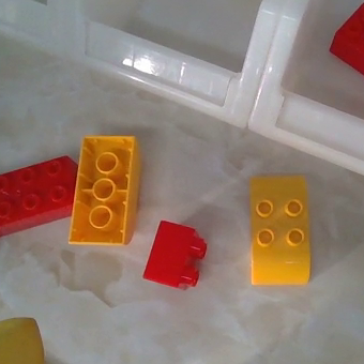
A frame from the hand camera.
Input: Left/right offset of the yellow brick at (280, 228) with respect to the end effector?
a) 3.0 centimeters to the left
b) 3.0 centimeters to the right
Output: b) 3.0 centimeters to the right
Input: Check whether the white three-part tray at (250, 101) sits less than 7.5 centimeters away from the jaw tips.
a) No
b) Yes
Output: a) No
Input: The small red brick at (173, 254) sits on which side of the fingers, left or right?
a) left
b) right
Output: a) left
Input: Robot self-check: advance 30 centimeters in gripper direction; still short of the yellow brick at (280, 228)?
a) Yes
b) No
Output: b) No
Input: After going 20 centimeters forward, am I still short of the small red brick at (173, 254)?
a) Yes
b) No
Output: b) No
